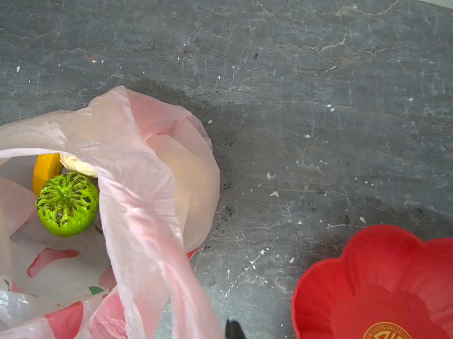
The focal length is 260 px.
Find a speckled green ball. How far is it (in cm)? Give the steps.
Location: (66, 203)
Opposite edges: (46, 182), (88, 224)
Apparent span = √((88 - 46)² + (224 - 182)²) = 59 px
Physical span ≈ 6.7 cm
Depth = focal length × physical span / apparent span = 260 × 6.7 / 59 = 29.5 cm
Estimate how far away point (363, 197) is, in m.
0.331
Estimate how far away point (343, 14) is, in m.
0.397
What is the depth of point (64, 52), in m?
0.424
